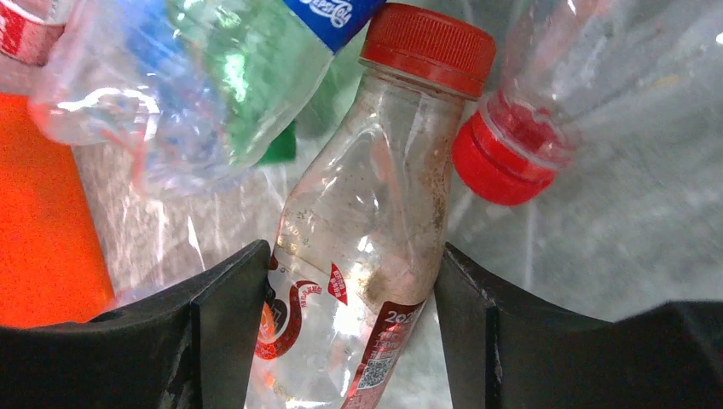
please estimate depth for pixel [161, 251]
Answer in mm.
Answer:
277 millimetres
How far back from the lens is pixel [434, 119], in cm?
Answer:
10.4 centimetres
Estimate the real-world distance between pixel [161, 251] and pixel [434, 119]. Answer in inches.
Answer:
10.0 inches
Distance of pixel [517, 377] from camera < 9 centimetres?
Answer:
yes
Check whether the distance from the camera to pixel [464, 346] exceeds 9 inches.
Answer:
no
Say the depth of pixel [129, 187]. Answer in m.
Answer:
0.290 metres
